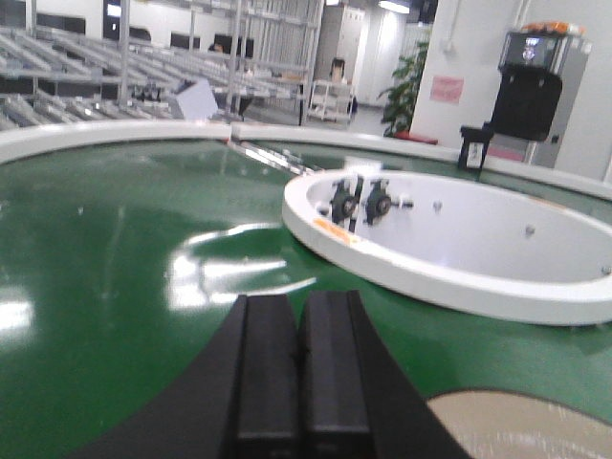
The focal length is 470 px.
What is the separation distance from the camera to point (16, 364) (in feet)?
1.161

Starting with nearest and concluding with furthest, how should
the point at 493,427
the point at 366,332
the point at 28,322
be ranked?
1. the point at 366,332
2. the point at 493,427
3. the point at 28,322

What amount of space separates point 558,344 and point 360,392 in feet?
1.697

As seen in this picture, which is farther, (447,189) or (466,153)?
(466,153)

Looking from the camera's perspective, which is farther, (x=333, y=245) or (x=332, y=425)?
(x=333, y=245)

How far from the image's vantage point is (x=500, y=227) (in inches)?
40.96

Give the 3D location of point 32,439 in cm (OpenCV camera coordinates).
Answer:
(-16.3, 14.3, 29.4)

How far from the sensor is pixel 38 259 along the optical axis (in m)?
0.510

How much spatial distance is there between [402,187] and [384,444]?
1.018 m

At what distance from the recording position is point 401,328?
1.617 feet

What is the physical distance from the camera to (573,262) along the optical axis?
0.903 metres

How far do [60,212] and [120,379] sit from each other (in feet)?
1.178

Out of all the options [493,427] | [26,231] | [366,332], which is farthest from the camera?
[26,231]

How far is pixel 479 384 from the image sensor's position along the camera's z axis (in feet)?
1.380

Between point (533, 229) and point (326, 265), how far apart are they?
0.600 metres

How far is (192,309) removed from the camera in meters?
0.463

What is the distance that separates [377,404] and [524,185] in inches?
57.10

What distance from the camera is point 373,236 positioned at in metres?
1.063

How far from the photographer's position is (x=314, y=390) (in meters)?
0.085

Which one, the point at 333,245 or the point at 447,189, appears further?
the point at 447,189

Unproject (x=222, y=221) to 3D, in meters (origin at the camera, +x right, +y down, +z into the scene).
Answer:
(-0.110, 0.019, 0.712)

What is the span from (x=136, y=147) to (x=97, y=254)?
1.922 feet

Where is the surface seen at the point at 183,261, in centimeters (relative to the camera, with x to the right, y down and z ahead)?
(-13.3, 6.2, 56.2)
